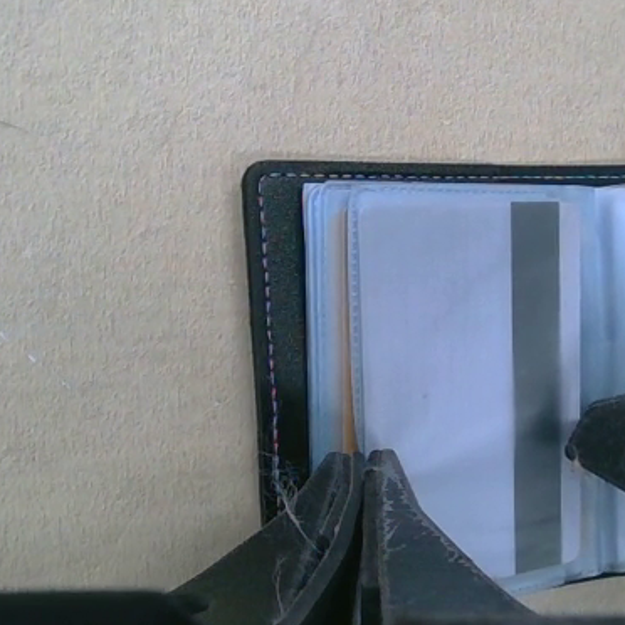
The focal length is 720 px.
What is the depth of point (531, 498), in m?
0.166
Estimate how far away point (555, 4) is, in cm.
17.0
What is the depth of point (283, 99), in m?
0.150
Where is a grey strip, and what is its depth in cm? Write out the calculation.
Location: (531, 214)
Endpoints: (535, 202), (535, 568)
Size in pixels = 568 − 202 = 366 px
Physical size ≈ 8.4 cm
Depth = focal length × physical size ÷ size in pixels = 720 × 8.4 ÷ 366 = 16.5 cm
